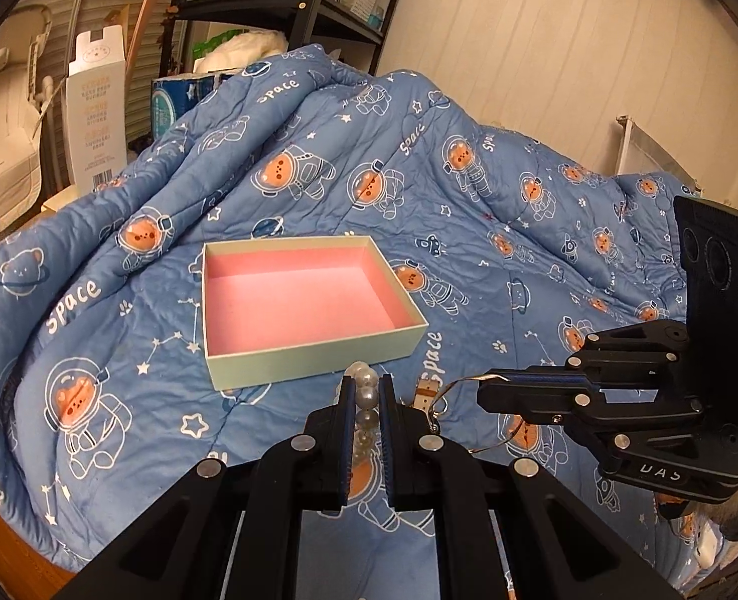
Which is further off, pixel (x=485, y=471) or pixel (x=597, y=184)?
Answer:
Pixel (x=597, y=184)
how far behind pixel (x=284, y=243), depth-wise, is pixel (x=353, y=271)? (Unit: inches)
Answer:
2.5 inches
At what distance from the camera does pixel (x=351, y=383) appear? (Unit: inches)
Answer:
4.6 inches
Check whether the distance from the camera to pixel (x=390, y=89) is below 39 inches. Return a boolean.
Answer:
True
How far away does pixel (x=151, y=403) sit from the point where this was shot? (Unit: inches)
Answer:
7.6 inches
